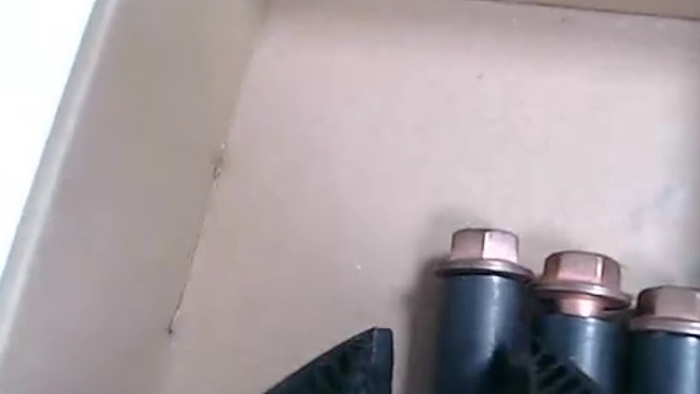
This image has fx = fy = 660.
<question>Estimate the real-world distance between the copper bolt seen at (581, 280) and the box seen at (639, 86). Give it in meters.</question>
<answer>The real-world distance between the copper bolt seen at (581, 280) and the box seen at (639, 86) is approximately 0.058 m.</answer>
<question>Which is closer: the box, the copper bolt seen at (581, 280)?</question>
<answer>Between the box and the copper bolt seen at (581, 280), the one more in the foreground is the copper bolt.</answer>
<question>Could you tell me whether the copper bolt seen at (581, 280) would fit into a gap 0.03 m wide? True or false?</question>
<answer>True.</answer>
